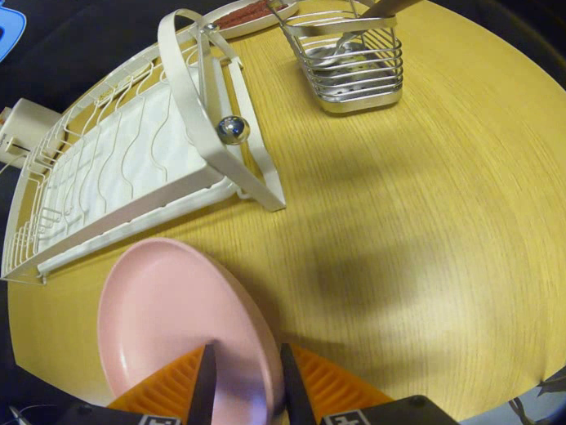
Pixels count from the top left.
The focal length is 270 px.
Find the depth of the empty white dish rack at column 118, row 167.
Approximately 27.5 cm.
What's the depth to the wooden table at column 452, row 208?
About 14.9 cm from the camera.
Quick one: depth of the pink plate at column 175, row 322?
It's roughly 16.7 cm from the lens.
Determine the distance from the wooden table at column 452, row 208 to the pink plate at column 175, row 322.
About 21.2 cm apart.
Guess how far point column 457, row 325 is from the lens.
The depth is 12.2 cm.
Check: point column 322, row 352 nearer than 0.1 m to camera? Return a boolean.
False
